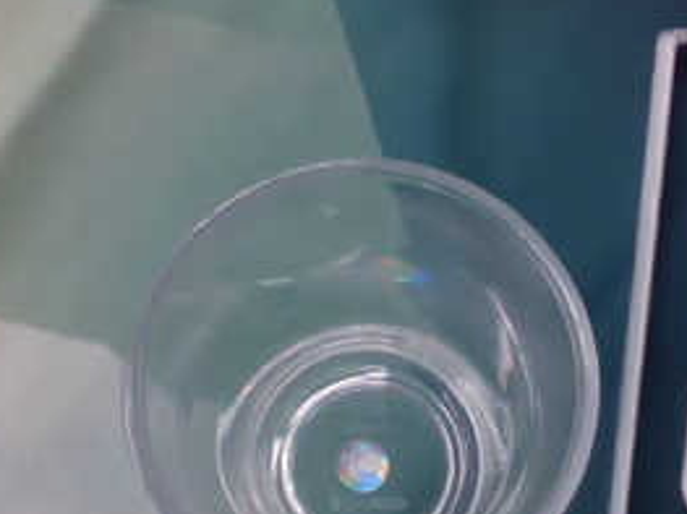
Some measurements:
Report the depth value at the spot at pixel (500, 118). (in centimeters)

42.2

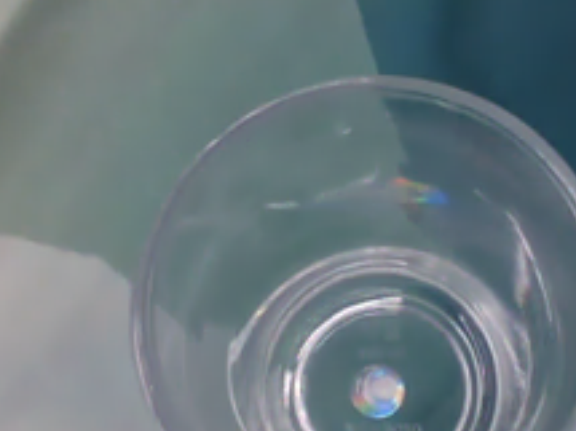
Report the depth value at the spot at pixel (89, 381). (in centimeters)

43.4

